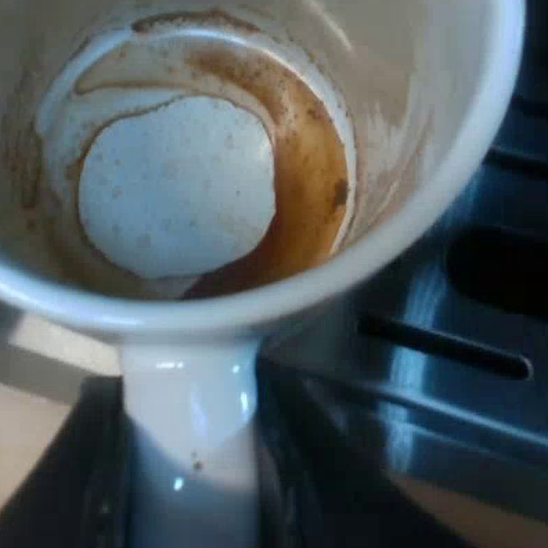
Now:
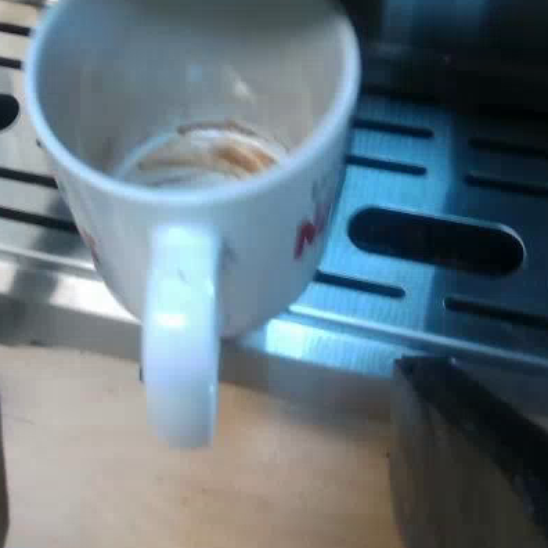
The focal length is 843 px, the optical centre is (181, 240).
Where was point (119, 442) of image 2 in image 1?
hidden
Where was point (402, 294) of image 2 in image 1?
[529, 373]
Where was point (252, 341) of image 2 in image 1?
hidden
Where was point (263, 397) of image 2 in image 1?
hidden
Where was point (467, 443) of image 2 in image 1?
on the gripper
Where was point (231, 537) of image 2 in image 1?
out of view
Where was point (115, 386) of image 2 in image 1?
hidden
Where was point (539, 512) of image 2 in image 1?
on the gripper
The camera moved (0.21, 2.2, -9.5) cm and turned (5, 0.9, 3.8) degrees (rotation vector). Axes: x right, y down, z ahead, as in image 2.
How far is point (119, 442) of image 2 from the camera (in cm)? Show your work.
Same point in image 1: hidden, so can't triangulate
Depth ≈ 31.6 cm
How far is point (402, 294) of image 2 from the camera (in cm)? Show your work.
Same point in image 1: (529, 373)
Lens distortion: small
Corrected for the turn = (529, 373) rotated by (-5, -0.9, -3.8) degrees = (530, 425)
Shift in y = 425 - 294 = 131 px
Pixels from centre = 425 - 240 = 185 px
Depth = (focal length * move down - pixels from centre * move ahead) / shift = (843 * 2.2 - 185 * (-9.5)) / 131 = (1854.6 - (-1757.5)) / 131 = 3612.1 / 131 = 27.6 cm
